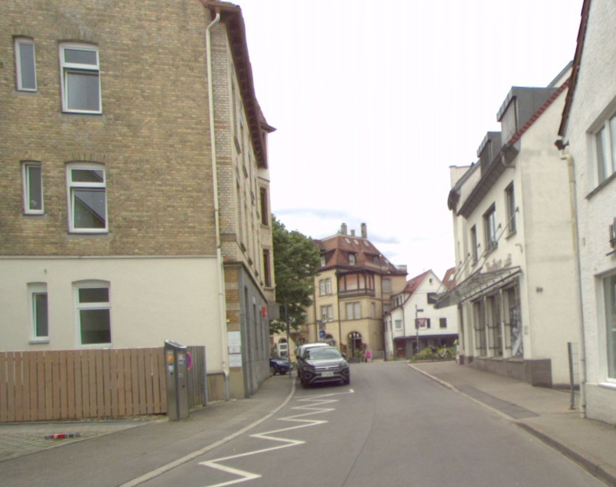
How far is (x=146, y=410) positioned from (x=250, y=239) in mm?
10349

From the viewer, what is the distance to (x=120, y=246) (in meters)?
16.0

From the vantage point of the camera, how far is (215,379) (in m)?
15.1

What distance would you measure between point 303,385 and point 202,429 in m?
11.2

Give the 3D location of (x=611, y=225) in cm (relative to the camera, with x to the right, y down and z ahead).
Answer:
(415, -32, 626)

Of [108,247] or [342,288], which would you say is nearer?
[108,247]

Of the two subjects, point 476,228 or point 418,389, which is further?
point 476,228

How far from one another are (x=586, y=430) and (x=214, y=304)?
11.5 meters

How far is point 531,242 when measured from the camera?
46.0 feet

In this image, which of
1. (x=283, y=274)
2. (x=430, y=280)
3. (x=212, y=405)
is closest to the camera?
(x=212, y=405)

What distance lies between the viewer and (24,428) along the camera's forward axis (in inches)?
456

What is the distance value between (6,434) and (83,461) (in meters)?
3.95

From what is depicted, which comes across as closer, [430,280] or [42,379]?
[42,379]

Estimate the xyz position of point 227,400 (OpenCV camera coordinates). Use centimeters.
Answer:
(-229, 465, 1505)

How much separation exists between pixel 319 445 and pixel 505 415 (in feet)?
13.4

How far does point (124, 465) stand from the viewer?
7635 mm

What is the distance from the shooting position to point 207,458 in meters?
7.91

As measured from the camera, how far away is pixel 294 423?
10.8 m

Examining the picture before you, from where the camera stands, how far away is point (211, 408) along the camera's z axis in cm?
1413

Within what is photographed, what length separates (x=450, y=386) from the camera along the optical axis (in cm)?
1552

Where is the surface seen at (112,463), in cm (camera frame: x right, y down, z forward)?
(-287, 331, 787)

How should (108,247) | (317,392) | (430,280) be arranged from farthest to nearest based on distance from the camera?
(430,280), (317,392), (108,247)

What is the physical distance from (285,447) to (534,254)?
9.63m
